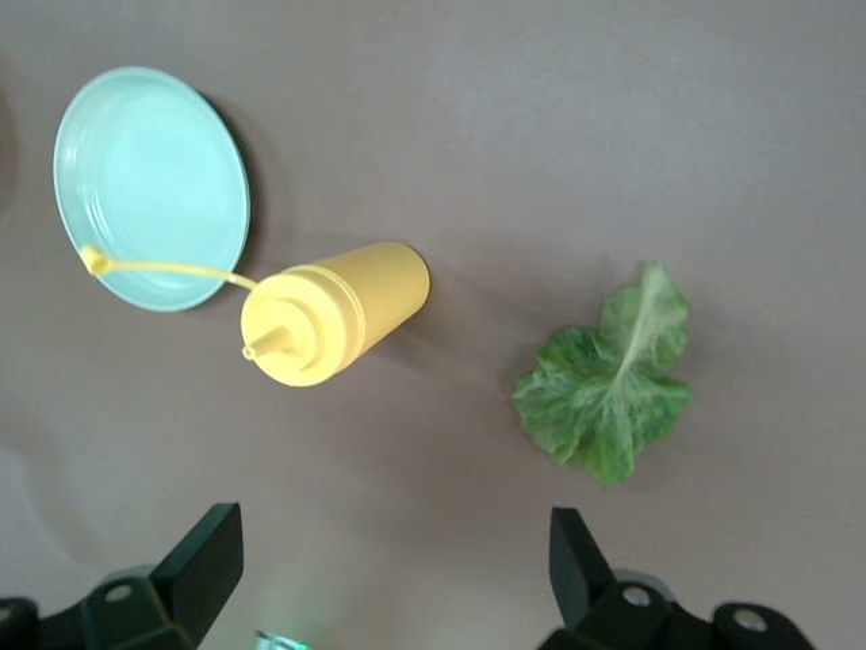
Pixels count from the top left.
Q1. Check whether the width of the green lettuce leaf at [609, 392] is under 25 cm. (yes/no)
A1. Yes

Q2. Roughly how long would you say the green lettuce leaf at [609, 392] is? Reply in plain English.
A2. It comes to about 15.1 cm.

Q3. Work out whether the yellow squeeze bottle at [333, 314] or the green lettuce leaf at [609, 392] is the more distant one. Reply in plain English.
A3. Probably the green lettuce leaf.

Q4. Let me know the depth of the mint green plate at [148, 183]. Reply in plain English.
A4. 46.3 cm.

